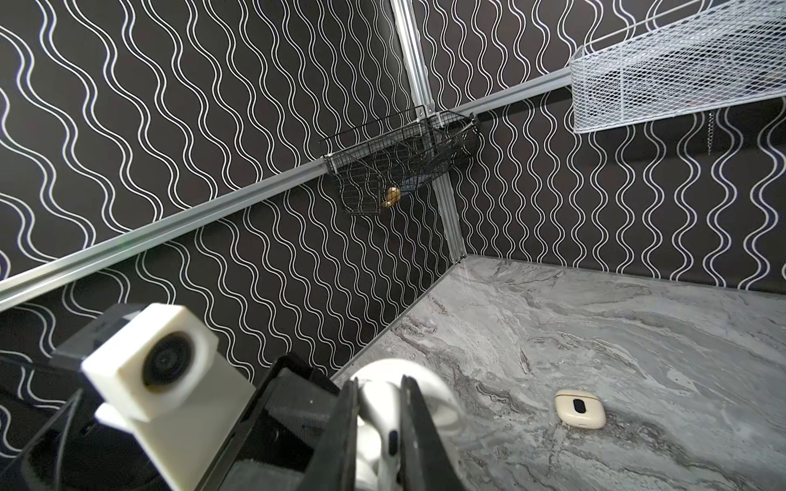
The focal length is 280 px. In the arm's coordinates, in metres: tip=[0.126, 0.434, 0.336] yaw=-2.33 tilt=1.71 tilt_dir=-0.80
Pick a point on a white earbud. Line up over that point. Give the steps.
White earbud: pixel (377, 418)
Going straight down, the gripper lands: below the image
Offset right in the image ≈ 0.003 m
Offset up in the image ≈ -0.018 m, after correcting for the viewing angle (in raw pixels, the point is above the landing spot)
Image right, in the arm's axes = (cos(yaw), sin(yaw)) = (cos(-2.33), sin(-2.33)) = (-0.688, -0.725)
Image up, in the arm's axes = (-sin(yaw), cos(yaw)) = (0.725, -0.688)
Move = offset right · image right + offset up · image up = 0.003 · (-0.688, -0.725) + (-0.018) · (0.725, -0.688) = (-0.015, 0.010) m
Goal = tip + move = (0.126, 0.434) + (-0.015, 0.010) = (0.111, 0.444) m
Length of the move = √((-0.015)² + 0.010²) = 0.018 m
Lined up before moving (within 0.02 m)? 0.018 < 0.02, so yes
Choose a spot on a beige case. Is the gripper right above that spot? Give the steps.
Beige case: pixel (580, 409)
Going straight down, the gripper lands: below the image
Offset right in the image ≈ 0.181 m
Offset up in the image ≈ 0.196 m
Image right, in the arm's axes = (cos(yaw), sin(yaw)) = (cos(-2.33), sin(-2.33)) = (-0.688, -0.725)
Image up, in the arm's axes = (-sin(yaw), cos(yaw)) = (0.725, -0.688)
Move = offset right · image right + offset up · image up = 0.181 · (-0.688, -0.725) + 0.196 · (0.725, -0.688) = (0.018, -0.266) m
Goal = tip + move = (0.126, 0.434) + (0.018, -0.266) = (0.144, 0.168) m
Length of the move = √(0.018² + (-0.266)²) = 0.267 m
Lined up (within 0.02 m)? 0.267 ≥ 0.02, so no
